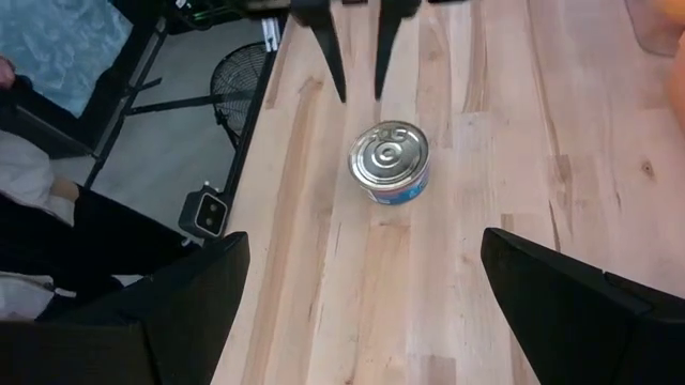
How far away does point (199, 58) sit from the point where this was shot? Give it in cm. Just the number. 220.0
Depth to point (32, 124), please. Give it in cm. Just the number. 179.8
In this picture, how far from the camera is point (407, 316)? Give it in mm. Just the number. 324
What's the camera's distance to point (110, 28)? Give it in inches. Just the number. 86.1
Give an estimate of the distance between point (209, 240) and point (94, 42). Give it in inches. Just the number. 92.1
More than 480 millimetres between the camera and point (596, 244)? No
